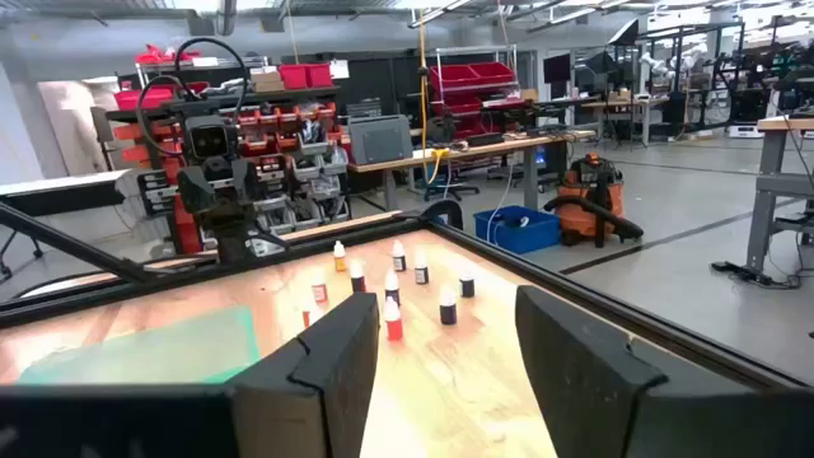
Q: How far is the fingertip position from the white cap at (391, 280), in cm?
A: About 42.3 cm
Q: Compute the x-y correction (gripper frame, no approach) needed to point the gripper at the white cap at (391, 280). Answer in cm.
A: 3.5 cm left and 18.9 cm down
